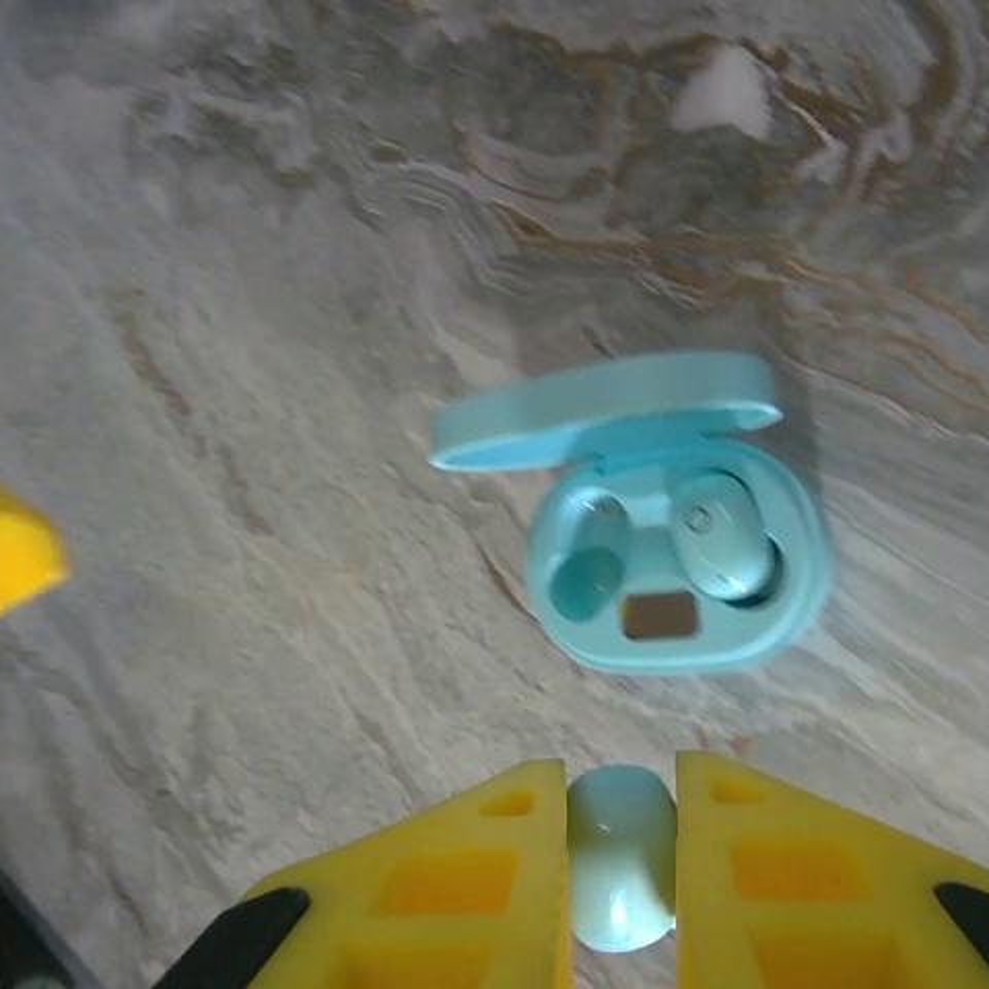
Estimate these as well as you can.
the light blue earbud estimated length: 22 mm
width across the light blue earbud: 15 mm
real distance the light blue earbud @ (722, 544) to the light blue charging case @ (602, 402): 35 mm
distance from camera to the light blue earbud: 132 mm
